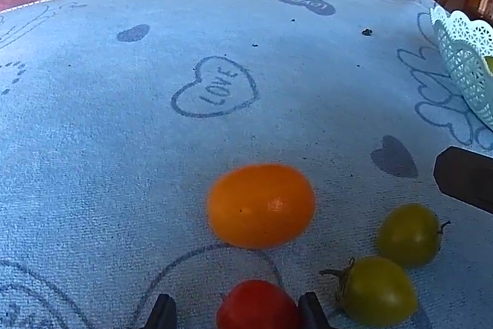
[request] I need to know which is nearer the camera, the blue towel or the orange kumquat.
[reply] orange kumquat
[request] Along the viewing direction, how far away is the red tomato in inches? Round it. Number only.
[reply] 4
[request] width of the orange kumquat in inches? Round it. Number only.
[reply] 2
[request] Can you measure the orange kumquat located at column 260, row 206 to the blue towel located at column 71, row 180 in inches? Round it. Number only.
[reply] 4
